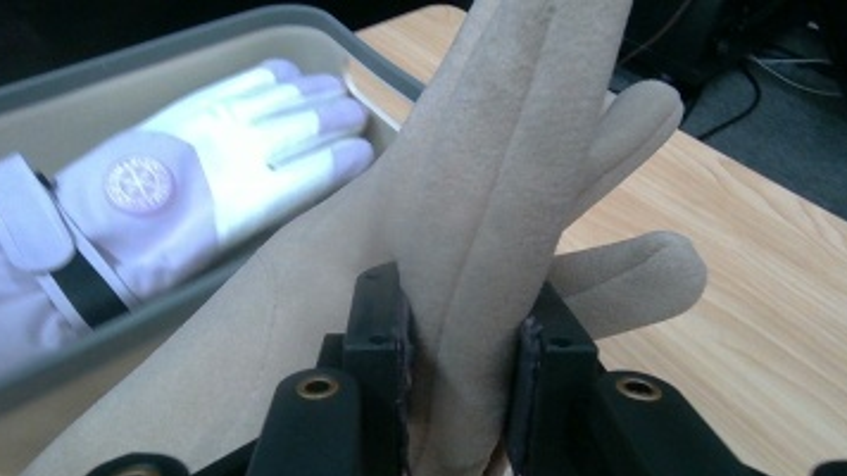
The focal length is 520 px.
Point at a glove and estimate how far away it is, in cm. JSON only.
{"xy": [510, 151], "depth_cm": 8.0}
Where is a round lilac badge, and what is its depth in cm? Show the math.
Position in the image: (139, 179)
Opposite edges: (110, 170), (167, 199)
Span in pixels = sqrt((167 - 110)^2 + (199 - 170)^2) = 64 px
Actual span: about 2.9 cm
Distance from the camera = focal length * actual span / span in pixels = 520 * 2.9 / 64 = 23.6 cm
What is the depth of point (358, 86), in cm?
31.7
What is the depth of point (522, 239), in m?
0.082
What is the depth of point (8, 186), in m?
0.231
